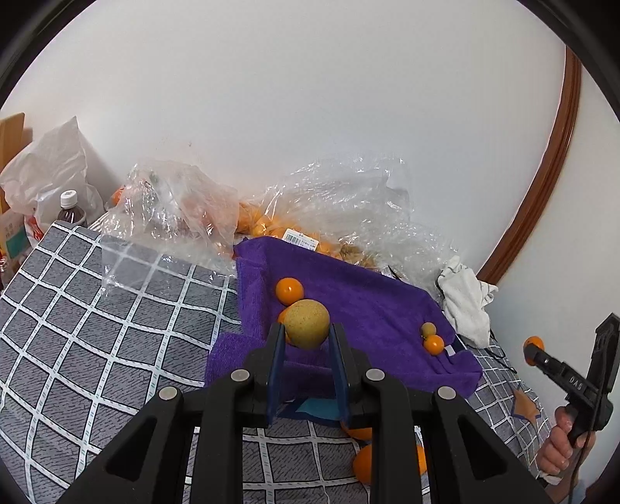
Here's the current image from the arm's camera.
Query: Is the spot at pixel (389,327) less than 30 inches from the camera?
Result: yes
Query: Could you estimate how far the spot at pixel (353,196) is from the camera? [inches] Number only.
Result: 17.3
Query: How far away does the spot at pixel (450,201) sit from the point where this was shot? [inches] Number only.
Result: 19.2
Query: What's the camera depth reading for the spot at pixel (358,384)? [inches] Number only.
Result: 2.9
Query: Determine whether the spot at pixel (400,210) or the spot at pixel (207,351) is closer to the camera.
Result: spot at pixel (207,351)
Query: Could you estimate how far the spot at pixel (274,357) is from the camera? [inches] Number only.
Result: 3.5
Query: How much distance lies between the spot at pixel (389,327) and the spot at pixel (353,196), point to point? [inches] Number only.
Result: 9.9
